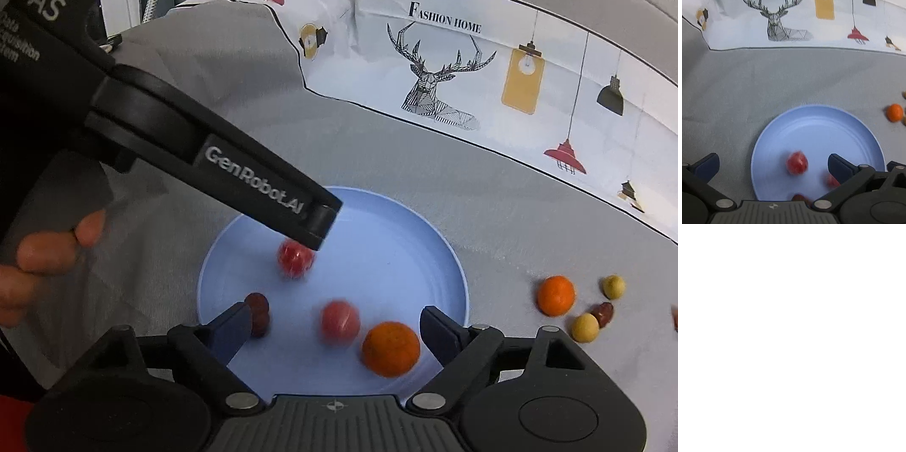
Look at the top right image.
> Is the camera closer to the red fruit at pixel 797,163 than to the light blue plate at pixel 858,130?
Yep.
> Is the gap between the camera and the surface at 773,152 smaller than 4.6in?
Nope.
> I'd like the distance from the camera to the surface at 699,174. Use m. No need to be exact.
About 0.09m.
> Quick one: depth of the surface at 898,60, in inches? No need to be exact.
About 17in.
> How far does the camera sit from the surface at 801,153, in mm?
About 214mm.
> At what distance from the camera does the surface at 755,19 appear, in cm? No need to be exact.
About 41cm.
